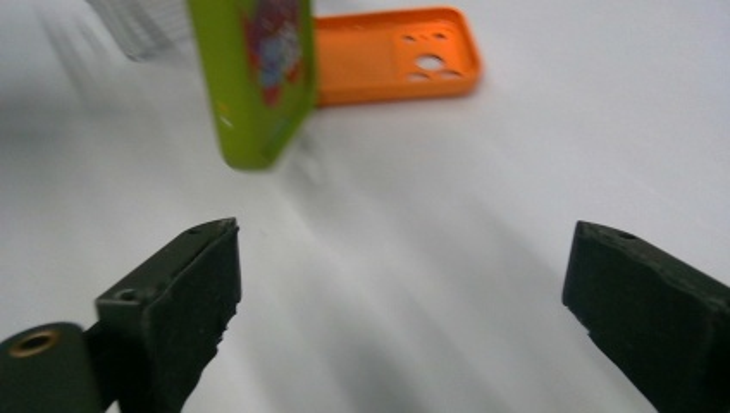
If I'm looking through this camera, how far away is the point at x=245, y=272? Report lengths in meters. 0.158
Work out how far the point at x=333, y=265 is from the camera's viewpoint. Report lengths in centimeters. 15.8
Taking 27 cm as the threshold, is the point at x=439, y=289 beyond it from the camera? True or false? False
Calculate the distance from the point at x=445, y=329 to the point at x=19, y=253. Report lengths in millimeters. 190
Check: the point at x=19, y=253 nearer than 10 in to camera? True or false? True
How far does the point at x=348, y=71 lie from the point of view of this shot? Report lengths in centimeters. 22.5
